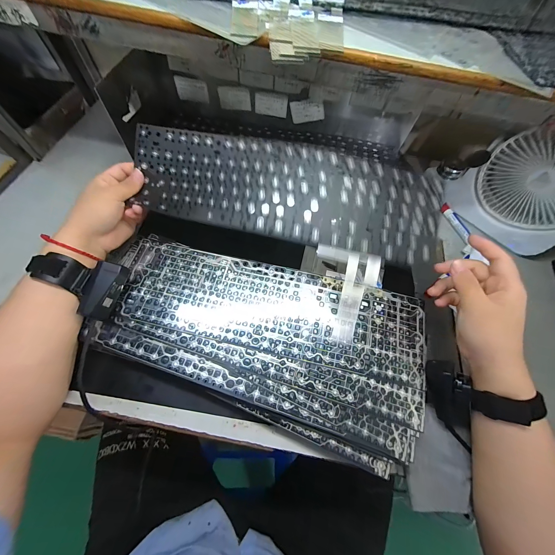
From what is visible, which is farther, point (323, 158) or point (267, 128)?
point (267, 128)

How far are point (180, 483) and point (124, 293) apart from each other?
0.415 meters

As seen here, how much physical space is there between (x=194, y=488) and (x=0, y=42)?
3.481 feet

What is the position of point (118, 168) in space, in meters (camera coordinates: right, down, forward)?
(-0.229, -0.156, 0.350)

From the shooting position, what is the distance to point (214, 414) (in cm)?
31.4

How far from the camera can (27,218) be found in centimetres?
43.9

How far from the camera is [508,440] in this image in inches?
10.23

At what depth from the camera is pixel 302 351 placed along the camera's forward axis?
0.311 meters

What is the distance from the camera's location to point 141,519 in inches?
16.72

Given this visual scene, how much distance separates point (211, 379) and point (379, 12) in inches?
18.52

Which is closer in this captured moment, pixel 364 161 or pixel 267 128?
pixel 364 161

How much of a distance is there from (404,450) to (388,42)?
44.4cm

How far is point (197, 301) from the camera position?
334 mm

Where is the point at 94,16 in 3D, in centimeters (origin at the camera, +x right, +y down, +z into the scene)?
(-19.8, -28.3, 26.5)

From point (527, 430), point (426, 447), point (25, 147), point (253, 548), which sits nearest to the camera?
point (527, 430)

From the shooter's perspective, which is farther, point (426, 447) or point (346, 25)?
point (426, 447)

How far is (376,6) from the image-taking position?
283 mm

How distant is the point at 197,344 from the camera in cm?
31.0

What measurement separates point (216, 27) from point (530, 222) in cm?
55.8

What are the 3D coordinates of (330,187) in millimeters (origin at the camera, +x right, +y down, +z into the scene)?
(68, -115, 310)

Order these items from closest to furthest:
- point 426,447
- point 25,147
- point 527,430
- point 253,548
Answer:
point 527,430 < point 426,447 < point 253,548 < point 25,147

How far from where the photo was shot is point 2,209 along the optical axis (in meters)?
0.421

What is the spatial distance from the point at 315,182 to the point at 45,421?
0.421m
